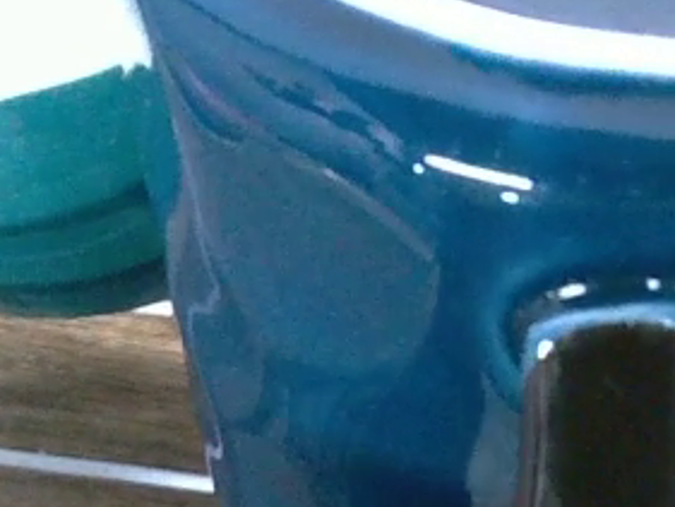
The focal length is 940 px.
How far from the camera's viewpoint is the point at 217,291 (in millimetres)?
86

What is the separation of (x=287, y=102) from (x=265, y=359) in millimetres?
23

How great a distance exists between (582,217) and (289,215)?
0.024m

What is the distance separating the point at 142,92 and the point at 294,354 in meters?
0.046

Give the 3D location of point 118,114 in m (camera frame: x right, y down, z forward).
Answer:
(-0.025, -0.016, 0.117)

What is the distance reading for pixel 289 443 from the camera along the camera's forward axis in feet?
0.285

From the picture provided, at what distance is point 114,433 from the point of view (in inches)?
6.77

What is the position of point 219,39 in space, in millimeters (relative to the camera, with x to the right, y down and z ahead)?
(-9, -17, 79)

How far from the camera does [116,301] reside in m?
0.142

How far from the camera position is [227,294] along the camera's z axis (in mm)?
85

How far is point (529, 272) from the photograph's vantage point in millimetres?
68

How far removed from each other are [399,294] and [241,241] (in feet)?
0.051

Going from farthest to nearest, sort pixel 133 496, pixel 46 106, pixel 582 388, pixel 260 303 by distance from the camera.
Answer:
pixel 133 496, pixel 46 106, pixel 260 303, pixel 582 388

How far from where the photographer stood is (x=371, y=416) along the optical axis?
79 millimetres

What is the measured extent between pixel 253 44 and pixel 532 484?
0.133 ft

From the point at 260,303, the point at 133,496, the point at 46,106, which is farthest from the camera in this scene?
the point at 133,496

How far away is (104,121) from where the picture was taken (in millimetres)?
118

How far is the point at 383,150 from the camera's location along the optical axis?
72mm

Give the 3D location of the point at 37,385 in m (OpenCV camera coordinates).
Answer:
(-0.054, 0.024, 0.176)

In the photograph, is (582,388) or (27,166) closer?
(582,388)

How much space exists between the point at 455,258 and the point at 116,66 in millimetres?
60

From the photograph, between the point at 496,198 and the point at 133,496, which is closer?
the point at 496,198
